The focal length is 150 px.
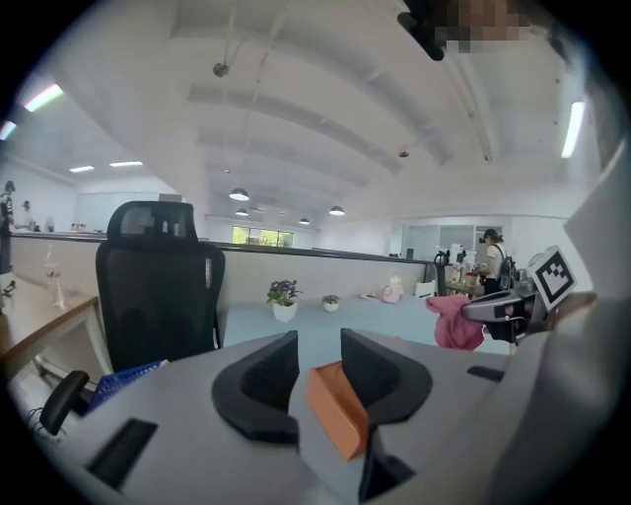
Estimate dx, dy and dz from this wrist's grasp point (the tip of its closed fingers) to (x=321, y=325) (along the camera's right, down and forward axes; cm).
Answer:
(0.7, 20.7, 40.3)

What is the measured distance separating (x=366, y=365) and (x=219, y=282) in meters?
0.535

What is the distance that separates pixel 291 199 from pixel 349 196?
89.20 inches

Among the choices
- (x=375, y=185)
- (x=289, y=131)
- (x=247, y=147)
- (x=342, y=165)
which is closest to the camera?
(x=289, y=131)

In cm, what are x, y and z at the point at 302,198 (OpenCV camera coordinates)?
(-61.6, -222.3, 564.0)

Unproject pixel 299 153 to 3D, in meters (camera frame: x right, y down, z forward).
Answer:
(-0.492, -2.699, 3.479)

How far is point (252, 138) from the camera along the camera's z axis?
287.9 centimetres

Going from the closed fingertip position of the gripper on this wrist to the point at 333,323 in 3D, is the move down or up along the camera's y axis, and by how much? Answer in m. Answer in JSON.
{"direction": "down", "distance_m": 0.210}

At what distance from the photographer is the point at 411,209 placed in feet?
11.841

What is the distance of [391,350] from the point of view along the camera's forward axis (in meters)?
0.068

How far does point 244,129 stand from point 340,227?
438.9cm

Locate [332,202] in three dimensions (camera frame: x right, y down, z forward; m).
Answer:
(0.600, -2.095, 5.743)

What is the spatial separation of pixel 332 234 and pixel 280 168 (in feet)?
9.817

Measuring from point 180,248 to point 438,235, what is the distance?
5413 mm

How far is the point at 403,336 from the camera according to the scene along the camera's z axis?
0.457m

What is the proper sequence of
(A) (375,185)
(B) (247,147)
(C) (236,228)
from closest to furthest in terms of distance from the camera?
(B) (247,147), (A) (375,185), (C) (236,228)

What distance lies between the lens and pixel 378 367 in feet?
0.212

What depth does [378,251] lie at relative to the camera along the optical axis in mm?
4815

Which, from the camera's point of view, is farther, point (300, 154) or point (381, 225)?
point (381, 225)

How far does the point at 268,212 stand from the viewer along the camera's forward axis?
5.610 meters

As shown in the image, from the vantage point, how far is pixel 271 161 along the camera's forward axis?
368.2 cm

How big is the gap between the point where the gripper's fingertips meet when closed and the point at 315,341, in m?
0.372

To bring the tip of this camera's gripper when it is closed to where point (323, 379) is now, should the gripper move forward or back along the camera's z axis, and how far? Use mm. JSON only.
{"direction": "forward", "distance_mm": 90}

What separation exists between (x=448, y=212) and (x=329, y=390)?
4206mm

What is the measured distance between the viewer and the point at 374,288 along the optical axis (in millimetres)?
973

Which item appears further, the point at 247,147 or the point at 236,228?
the point at 236,228

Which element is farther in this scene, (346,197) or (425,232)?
(346,197)
